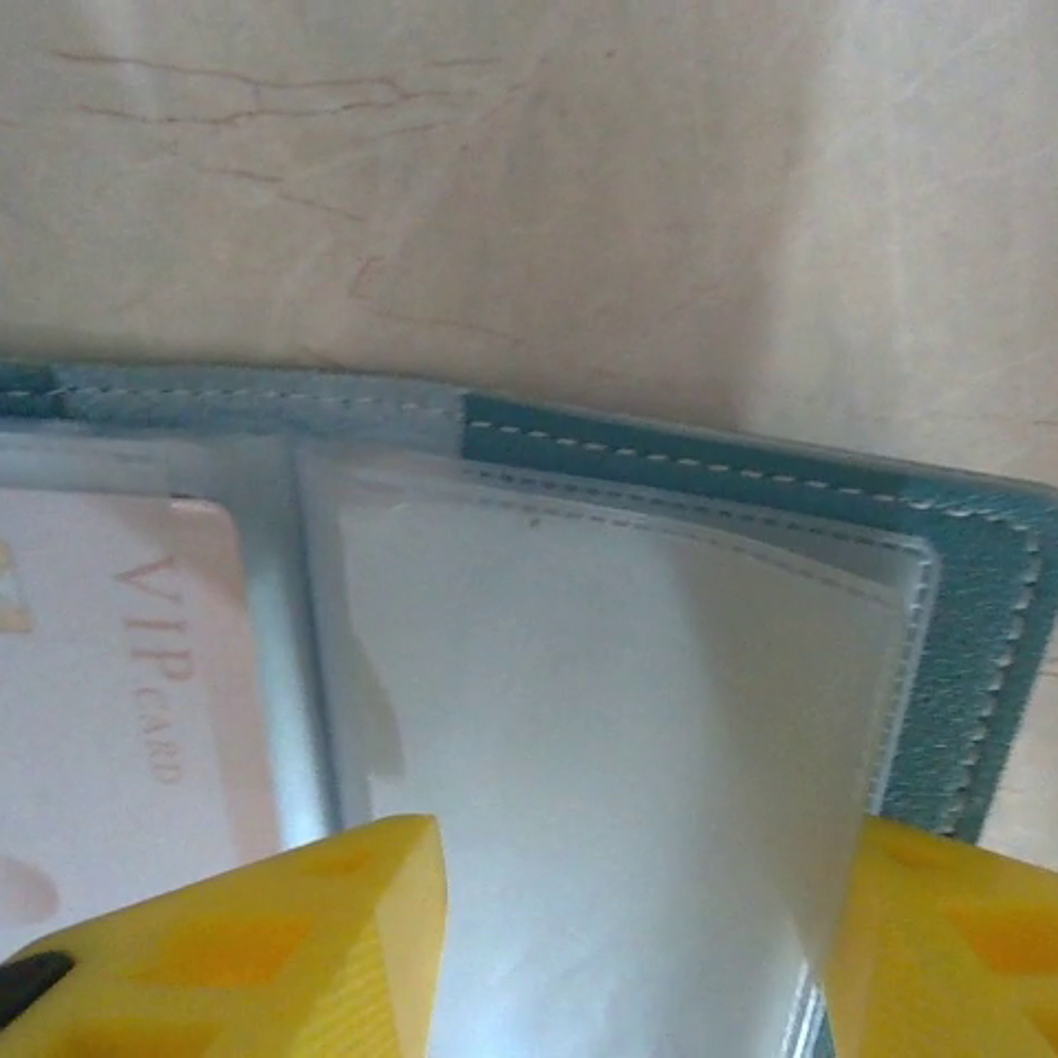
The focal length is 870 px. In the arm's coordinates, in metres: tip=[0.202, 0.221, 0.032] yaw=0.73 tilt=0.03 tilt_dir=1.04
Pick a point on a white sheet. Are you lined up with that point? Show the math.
White sheet: at (622, 684)
Spot straight below the gripper: (620, 773)
Error right in the picture ~ 0.001 m
Error up in the picture ~ 0.012 m
Picture right, in the arm's axes = (cos(yaw), sin(yaw)) = (cos(0.73), sin(0.73)) = (0.745, 0.667)
Picture up, in the arm's axes = (-sin(yaw), cos(yaw)) = (-0.667, 0.745)
Move = error right * picture right + error up * picture up = 0.001 * (0.745, 0.667) + 0.012 * (-0.667, 0.745) = (-0.007, 0.010) m
Goal = tip + move = (0.202, 0.221) + (-0.007, 0.010) = (0.195, 0.231) m
Distance to move = sqrt((-0.007)**2 + 0.010**2) = 0.012 m
Lined up (within 0.02 m)? 0.012 < 0.02, so yes
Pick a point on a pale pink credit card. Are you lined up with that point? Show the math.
Pale pink credit card: at (93, 684)
Spot straight below the gripper: (620, 773)
Error right in the picture ~ -0.060 m
Error up in the picture ~ 0.014 m
Picture right, in the arm's axes = (cos(yaw), sin(yaw)) = (cos(0.73), sin(0.73)) = (0.745, 0.667)
Picture up, in the arm's axes = (-sin(yaw), cos(yaw)) = (-0.667, 0.745)
Move = error right * picture right + error up * picture up = -0.060 * (0.745, 0.667) + 0.014 * (-0.667, 0.745) = (-0.054, -0.030) m
Goal = tip + move = (0.202, 0.221) + (-0.054, -0.030) = (0.148, 0.191) m
Distance to move = sqrt((-0.054)**2 + (-0.030)**2) = 0.062 m
Lined up (within 0.02 m)? 0.062 >= 0.02, so no
